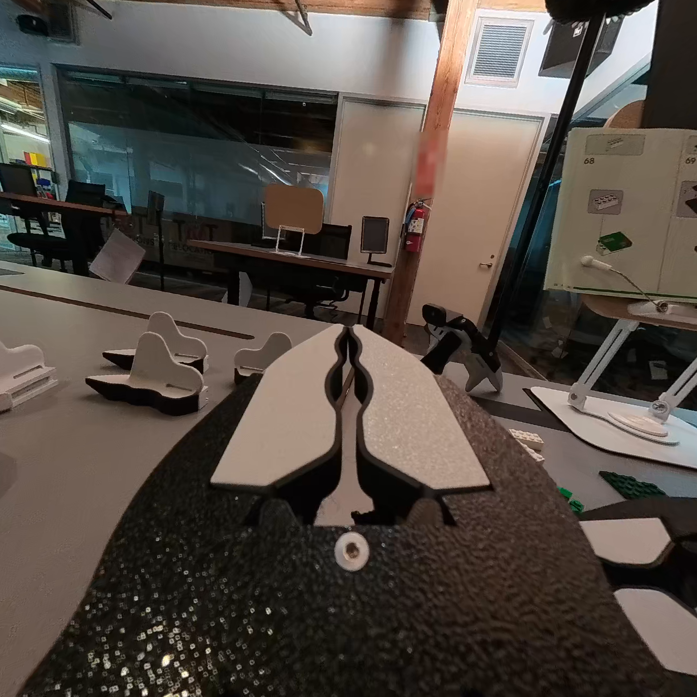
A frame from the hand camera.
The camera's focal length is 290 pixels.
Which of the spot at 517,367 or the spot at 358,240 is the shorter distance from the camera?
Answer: spot at 517,367
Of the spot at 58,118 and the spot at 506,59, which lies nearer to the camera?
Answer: spot at 506,59
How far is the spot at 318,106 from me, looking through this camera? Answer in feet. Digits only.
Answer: 11.2
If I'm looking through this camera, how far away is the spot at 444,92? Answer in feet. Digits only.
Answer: 6.6
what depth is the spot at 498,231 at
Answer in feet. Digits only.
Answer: 11.3
